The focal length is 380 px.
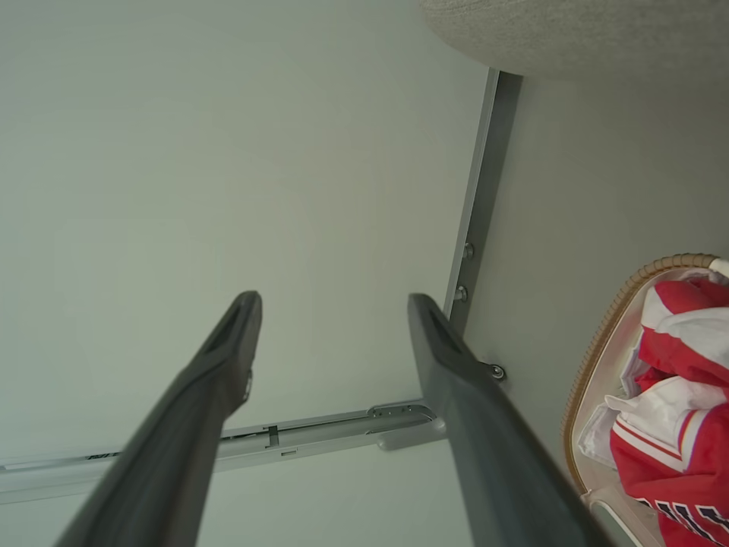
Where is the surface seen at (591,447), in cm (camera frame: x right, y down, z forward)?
(24.9, 19.2, 43.2)

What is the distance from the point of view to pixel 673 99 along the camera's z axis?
1.451ft

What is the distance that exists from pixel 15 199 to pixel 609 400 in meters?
0.836

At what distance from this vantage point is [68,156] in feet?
1.673

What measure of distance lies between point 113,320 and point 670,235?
2.825 feet

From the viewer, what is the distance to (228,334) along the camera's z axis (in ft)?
0.288

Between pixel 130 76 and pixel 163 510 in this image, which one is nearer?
pixel 163 510

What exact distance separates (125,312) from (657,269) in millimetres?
764

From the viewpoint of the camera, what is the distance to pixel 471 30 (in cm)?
27.2

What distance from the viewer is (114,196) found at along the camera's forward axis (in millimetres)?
556

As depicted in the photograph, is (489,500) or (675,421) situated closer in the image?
(489,500)

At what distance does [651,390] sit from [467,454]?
40.2cm

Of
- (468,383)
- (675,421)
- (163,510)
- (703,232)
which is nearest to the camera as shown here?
(163,510)

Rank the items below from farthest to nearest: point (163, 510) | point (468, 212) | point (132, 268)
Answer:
point (468, 212) > point (132, 268) > point (163, 510)

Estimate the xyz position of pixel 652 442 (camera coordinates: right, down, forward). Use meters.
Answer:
(0.274, 0.162, 0.376)

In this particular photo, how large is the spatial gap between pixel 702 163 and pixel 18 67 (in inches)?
33.63

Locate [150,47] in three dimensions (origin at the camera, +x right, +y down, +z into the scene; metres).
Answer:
(-0.301, -0.321, 0.484)

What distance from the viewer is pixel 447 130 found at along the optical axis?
660mm

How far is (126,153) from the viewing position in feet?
1.752

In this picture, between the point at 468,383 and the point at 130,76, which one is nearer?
the point at 468,383

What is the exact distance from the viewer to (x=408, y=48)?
58.0cm

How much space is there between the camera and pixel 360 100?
59.7 cm

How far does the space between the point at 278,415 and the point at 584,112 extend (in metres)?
0.847
